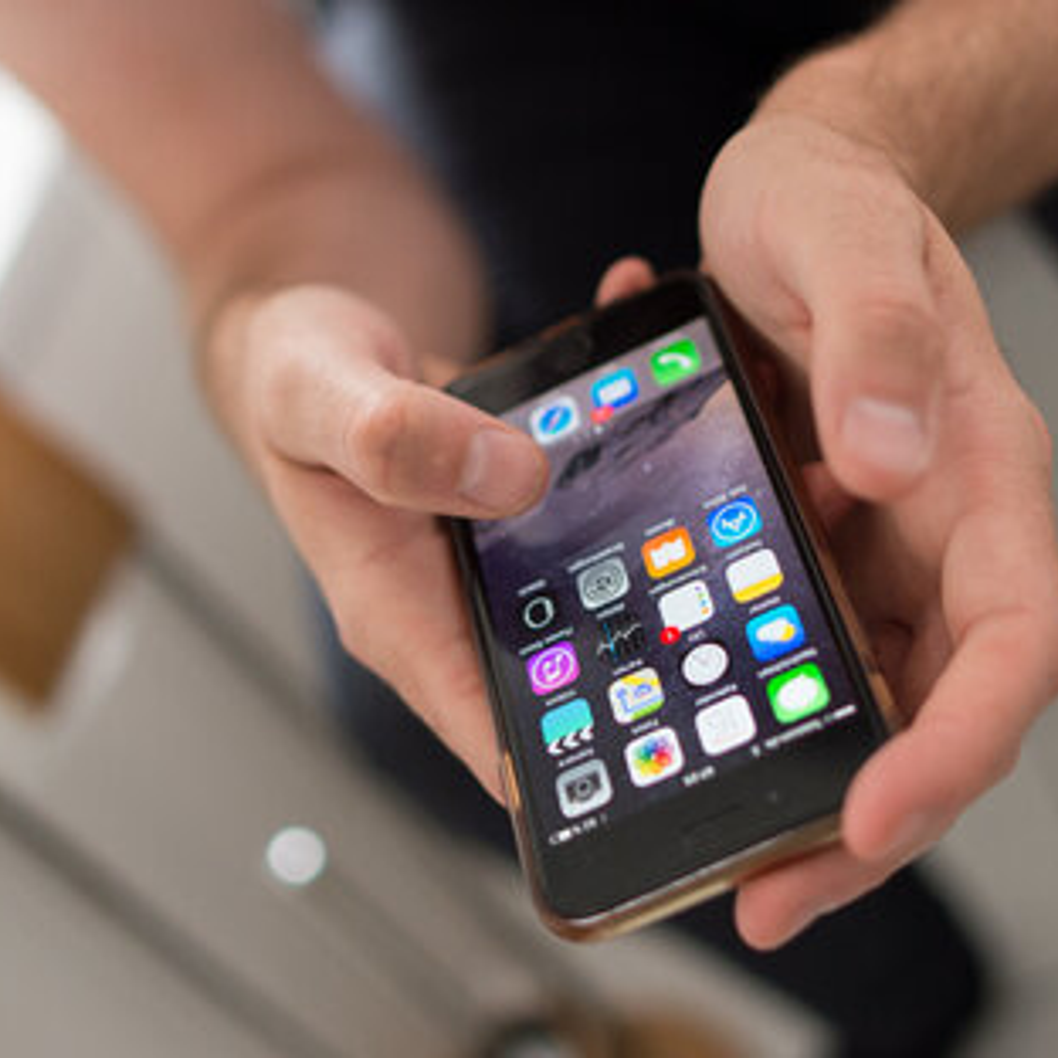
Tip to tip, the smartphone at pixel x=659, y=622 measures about 13 cm.
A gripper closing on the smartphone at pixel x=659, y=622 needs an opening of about 8 cm.
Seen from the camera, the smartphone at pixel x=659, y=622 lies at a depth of 32 cm.
